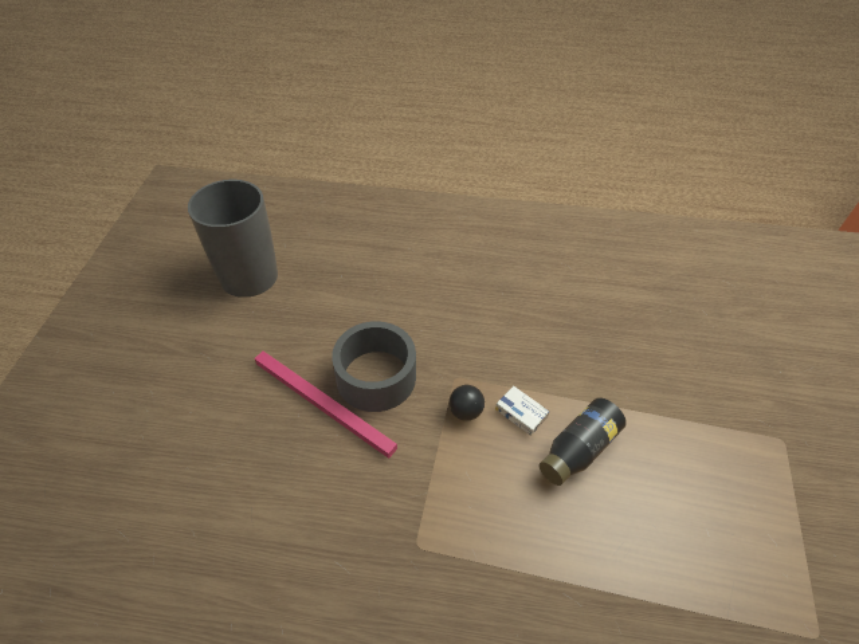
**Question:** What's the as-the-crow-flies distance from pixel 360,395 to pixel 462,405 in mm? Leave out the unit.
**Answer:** 112

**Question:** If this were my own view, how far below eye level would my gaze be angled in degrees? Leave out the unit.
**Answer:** 51

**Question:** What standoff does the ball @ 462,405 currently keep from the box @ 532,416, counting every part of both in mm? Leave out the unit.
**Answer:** 14

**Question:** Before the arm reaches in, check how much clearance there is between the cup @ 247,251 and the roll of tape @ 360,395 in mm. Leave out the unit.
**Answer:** 155

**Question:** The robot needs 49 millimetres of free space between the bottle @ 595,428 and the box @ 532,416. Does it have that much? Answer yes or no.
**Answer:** no

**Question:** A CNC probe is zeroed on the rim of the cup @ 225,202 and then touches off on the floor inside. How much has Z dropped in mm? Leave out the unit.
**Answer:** 125

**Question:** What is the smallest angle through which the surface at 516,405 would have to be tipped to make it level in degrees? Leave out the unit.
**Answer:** 1

